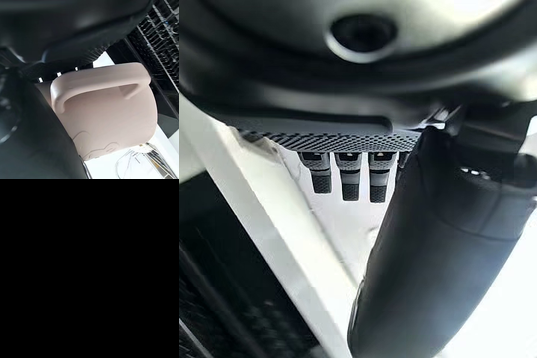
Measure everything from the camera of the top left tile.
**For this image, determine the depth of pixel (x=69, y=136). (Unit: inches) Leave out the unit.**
3.4

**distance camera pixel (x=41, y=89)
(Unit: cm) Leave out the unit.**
8.5

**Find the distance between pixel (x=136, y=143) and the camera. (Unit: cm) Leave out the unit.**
11.2

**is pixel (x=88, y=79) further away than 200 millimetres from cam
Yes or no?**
no

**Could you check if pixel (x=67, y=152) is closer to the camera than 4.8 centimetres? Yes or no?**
no

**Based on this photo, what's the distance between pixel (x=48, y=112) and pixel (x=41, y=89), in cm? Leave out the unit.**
2.8

